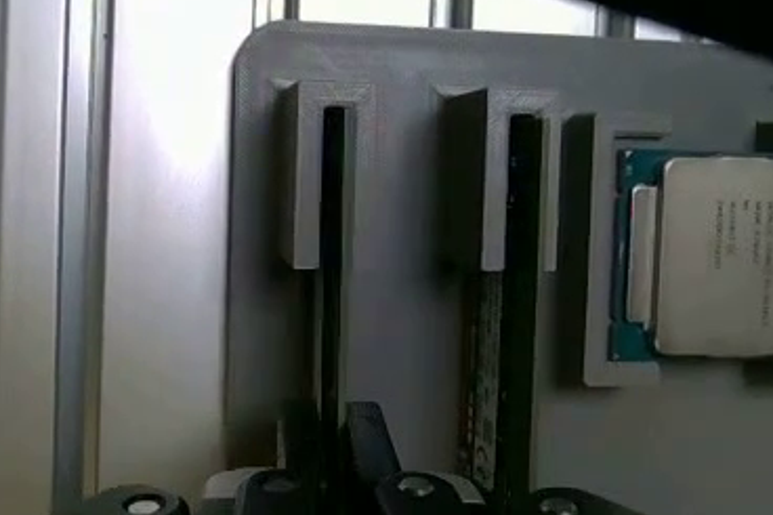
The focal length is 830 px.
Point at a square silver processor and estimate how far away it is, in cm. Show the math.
Position in the image: (742, 217)
Edges: (742, 158), (742, 356)
Span in the image = 356 - 158 = 198 px
Actual span ≈ 4.2 cm
Depth = focal length · actual span / span in the image = 830 · 4.2 / 198 = 17.6 cm
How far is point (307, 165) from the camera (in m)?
0.154
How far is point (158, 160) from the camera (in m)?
0.176
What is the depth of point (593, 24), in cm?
18.9
